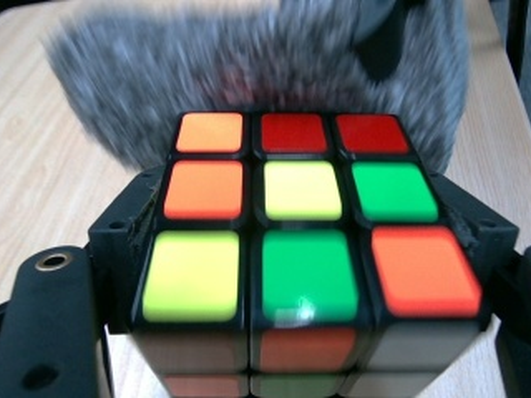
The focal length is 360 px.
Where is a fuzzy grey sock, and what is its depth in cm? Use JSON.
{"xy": [146, 68], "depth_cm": 10.1}
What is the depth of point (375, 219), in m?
0.068
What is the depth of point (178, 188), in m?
0.075
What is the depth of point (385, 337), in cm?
5.8
